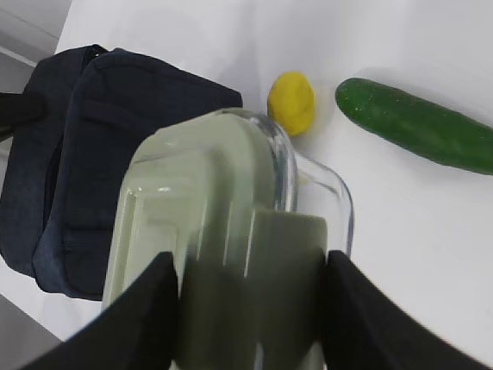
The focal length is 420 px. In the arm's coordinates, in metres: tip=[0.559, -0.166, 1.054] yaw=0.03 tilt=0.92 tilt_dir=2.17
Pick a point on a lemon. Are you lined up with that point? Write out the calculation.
Lemon: at (291, 94)
Spot straight below the gripper: (248, 279)
Gap right in the image ≈ -0.105 m (as if seen from straight overhead; perspective puts the point's pixel right of the landing spot)
Gap up in the image ≈ 0.208 m
Image right, in the arm's axes = (cos(yaw), sin(yaw)) = (cos(0.03), sin(0.03)) = (1.000, 0.030)
Image up, in the arm's axes = (-sin(yaw), cos(yaw)) = (-0.030, 1.000)
Move = gap right · image right + gap up · image up = -0.105 · (1.000, 0.030) + 0.208 · (-0.030, 1.000) = (-0.111, 0.205) m
New position = tip + move = (0.559, -0.166) + (-0.111, 0.205) = (0.448, 0.039) m
Length of the move = √((-0.111)² + 0.205²) = 0.233 m
Lined up (within 0.02 m)? 0.233 ≥ 0.02, so no
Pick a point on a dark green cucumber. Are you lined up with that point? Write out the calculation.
Dark green cucumber: at (433, 131)
Spot straight below the gripper: (248, 279)
Gap right in the image ≈ 0.018 m
Gap up in the image ≈ 0.134 m
Image right, in the arm's axes = (cos(yaw), sin(yaw)) = (cos(0.03), sin(0.03)) = (1.000, 0.030)
Image up, in the arm's axes = (-sin(yaw), cos(yaw)) = (-0.030, 1.000)
Move = gap right · image right + gap up · image up = 0.018 · (1.000, 0.030) + 0.134 · (-0.030, 1.000) = (0.014, 0.135) m
New position = tip + move = (0.559, -0.166) + (0.014, 0.135) = (0.573, -0.031) m
Length of the move = √(0.014² + 0.135²) = 0.136 m
Lined up (within 0.02 m)? 0.136 ≥ 0.02, so no
